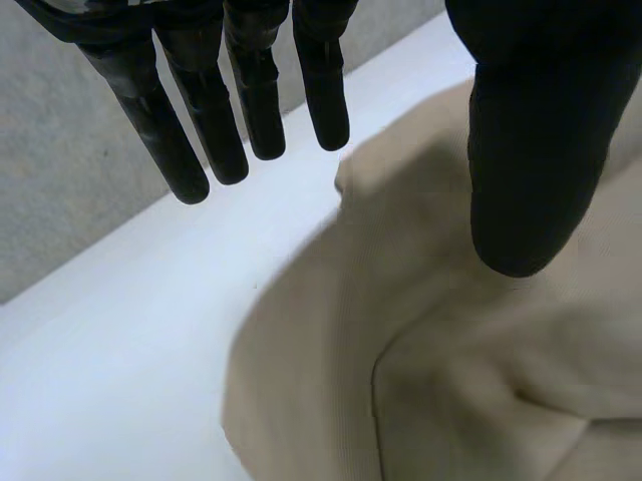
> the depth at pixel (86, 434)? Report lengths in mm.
287
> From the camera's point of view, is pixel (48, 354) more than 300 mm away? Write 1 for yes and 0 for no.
1
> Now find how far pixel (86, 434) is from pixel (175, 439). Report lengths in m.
0.090
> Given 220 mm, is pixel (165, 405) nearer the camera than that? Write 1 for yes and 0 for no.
0
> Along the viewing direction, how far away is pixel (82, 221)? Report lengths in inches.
23.3
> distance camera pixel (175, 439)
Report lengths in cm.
24.8
